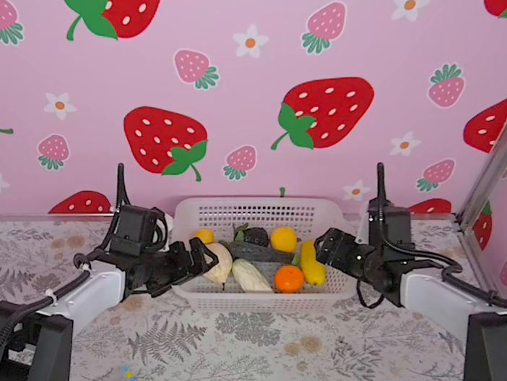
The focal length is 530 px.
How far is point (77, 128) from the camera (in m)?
1.093
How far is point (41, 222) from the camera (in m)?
1.229
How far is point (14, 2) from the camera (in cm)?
90.6
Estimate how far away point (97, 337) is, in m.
1.038
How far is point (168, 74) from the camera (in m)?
1.006
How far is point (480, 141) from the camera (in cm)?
112.0
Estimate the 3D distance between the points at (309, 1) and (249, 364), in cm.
65.5
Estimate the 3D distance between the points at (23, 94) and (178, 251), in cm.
45.7
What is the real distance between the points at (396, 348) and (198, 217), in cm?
48.1
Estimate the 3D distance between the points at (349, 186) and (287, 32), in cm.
40.4
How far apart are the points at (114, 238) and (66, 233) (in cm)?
42.7
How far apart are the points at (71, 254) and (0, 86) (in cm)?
37.2
